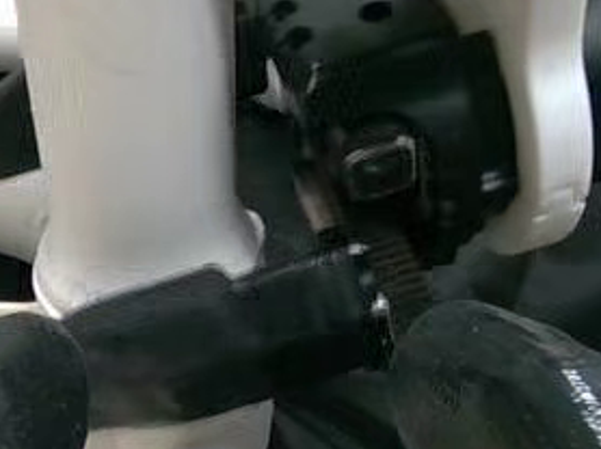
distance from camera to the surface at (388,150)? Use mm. 148
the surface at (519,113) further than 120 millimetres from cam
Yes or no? yes
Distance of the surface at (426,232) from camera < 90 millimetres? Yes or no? no
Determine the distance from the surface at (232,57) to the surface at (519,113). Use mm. 48
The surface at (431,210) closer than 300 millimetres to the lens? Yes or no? yes
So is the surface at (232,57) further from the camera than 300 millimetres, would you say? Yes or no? no
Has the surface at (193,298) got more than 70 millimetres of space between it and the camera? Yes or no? yes
